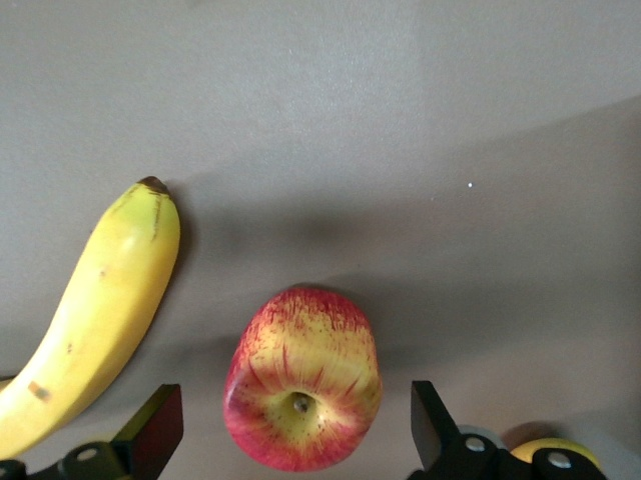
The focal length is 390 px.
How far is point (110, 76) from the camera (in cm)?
17.9
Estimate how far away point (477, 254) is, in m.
0.20
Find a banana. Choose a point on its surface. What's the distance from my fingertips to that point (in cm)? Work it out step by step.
Where the fingertips would meet: pixel (299, 390), depth ≈ 16.4 cm
Banana: pixel (118, 280), depth ≈ 16.6 cm
Ahead = object depth - fingertip depth = 16.6 - 16.4 = 0.2 cm
Right of the fingertips ≈ -7.8 cm
Down from the fingertips ≈ -4.7 cm
Straight-line distance = √(ahead² + right² + down²) = √(0.2² + (-7.8)² + (-4.7)²) = 9.1 cm
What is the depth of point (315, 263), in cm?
20.0
